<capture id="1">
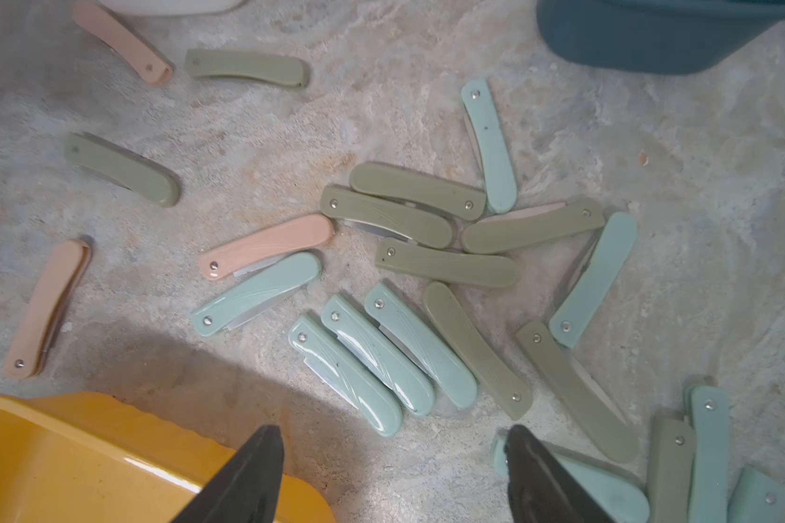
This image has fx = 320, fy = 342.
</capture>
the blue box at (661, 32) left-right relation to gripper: Right
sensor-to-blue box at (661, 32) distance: 20.0cm
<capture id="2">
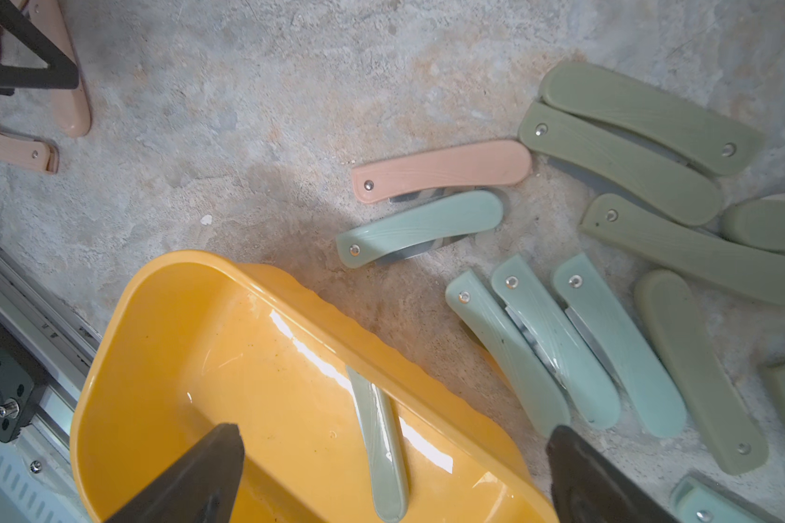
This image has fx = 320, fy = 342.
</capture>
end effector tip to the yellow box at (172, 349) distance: 17.8cm
